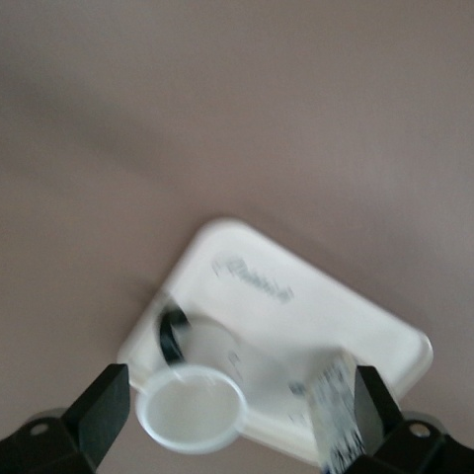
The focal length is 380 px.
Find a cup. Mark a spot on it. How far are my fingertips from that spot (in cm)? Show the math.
Where the fingertips would meet: pixel (241, 386), depth: about 16.4 cm
Cup: pixel (189, 422), depth: about 35.8 cm
Ahead = object depth - fingertip depth = 35.8 - 16.4 = 19.4 cm
Right of the fingertips: about -6.2 cm
Down from the fingertips: about 10.8 cm
Total distance = sqrt(ahead^2 + right^2 + down^2) = sqrt(19.4^2 + (-6.2)^2 + 10.8^2) = 23.1 cm
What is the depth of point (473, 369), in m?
0.473
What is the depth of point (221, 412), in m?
0.357
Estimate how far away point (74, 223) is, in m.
0.355
